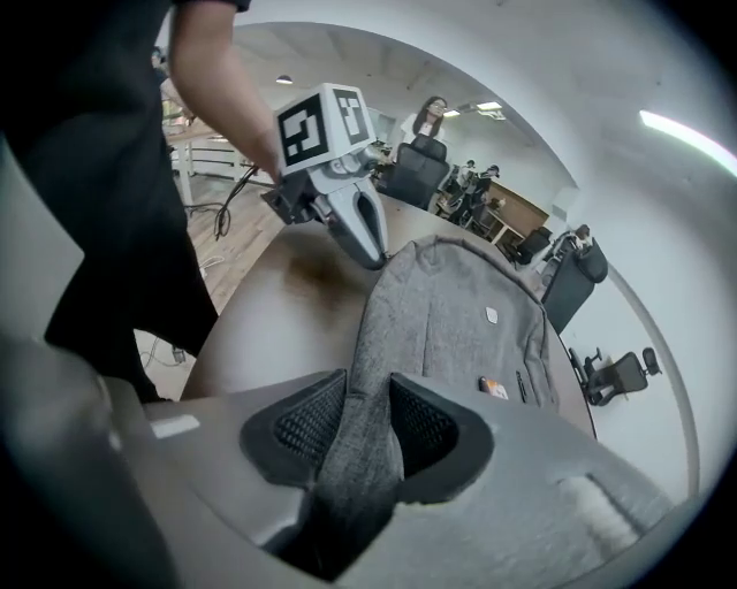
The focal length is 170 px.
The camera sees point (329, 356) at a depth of 156 mm.
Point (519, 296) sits 227 mm from the camera.
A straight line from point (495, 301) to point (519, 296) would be 62 mm long.
